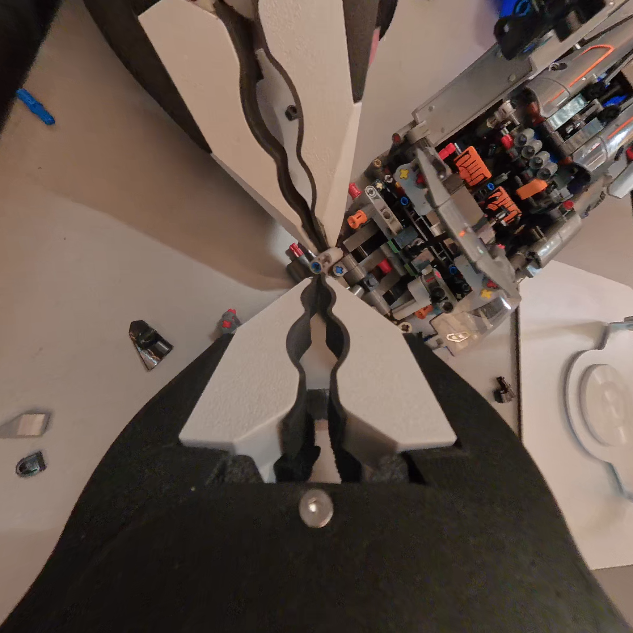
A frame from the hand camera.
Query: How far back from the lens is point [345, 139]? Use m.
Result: 0.105
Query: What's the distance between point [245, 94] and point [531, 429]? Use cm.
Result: 26.3
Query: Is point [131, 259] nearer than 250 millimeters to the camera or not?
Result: Yes
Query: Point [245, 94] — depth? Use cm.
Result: 10.0
